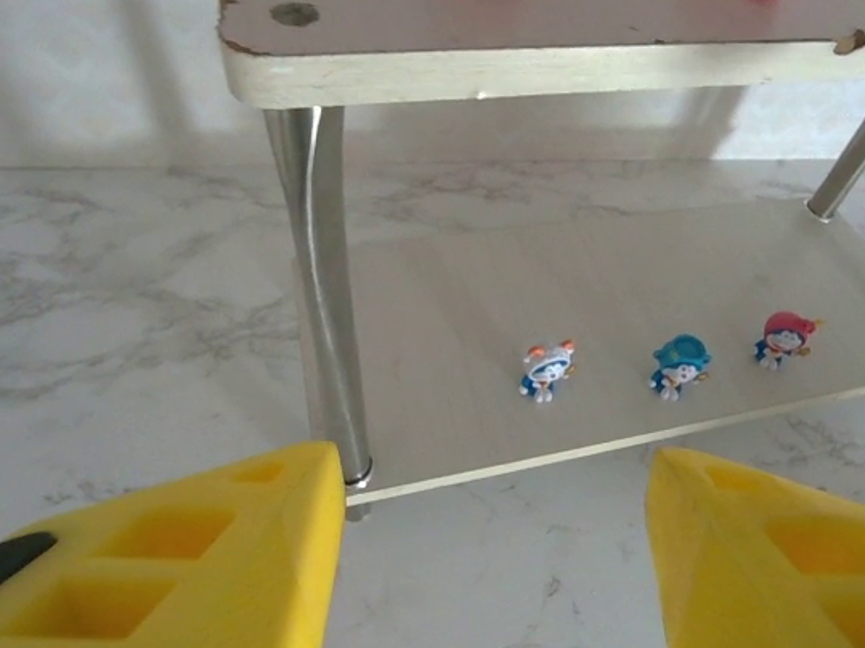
The remaining forward travel before the fingers are even with the whitish-blue figurine near (546, 369) is 9.9 inches.
Ignoring sideways offset, the silver shelf leg near (326, 302) is ahead of the fingertips along the approach axis by 5.4 inches.
The lateral shift required before the jaws line up with the silver shelf leg near (326, 302) is 2.6 inches left.
The side of the gripper that the whitish-blue figurine near (546, 369) is on is the right.
